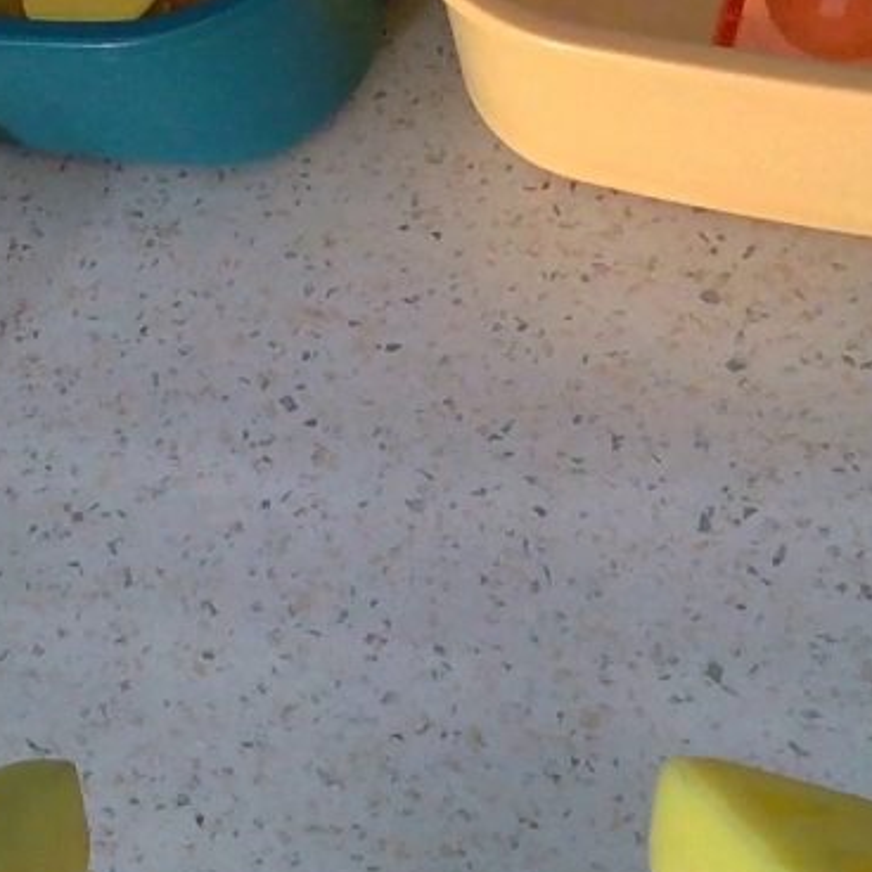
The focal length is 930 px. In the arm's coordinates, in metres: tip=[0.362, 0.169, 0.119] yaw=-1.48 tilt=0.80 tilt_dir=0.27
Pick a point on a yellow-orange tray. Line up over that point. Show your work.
Yellow-orange tray: at (728, 133)
Going straight down, the gripper lands at: (456, 788)
Error right in the picture ≈ 0.060 m
Error up in the picture ≈ 0.117 m
Picture right, in the arm's axes = (cos(yaw), sin(yaw)) = (cos(-1.48), sin(-1.48)) = (0.091, -0.996)
Picture up, in the arm's axes = (-sin(yaw), cos(yaw)) = (0.996, 0.091)
Move = error right × picture right + error up × picture up = 0.060 × (0.091, -0.996) + 0.117 × (0.996, 0.091) = (0.122, -0.049) m
New position = tip + move = (0.362, 0.169) + (0.122, -0.049) = (0.484, 0.120) m
Length of the move = √(0.122² + (-0.049)²) = 0.131 m
Lined up before the move (within 0.02 m)? 0.131 ≥ 0.02, so no
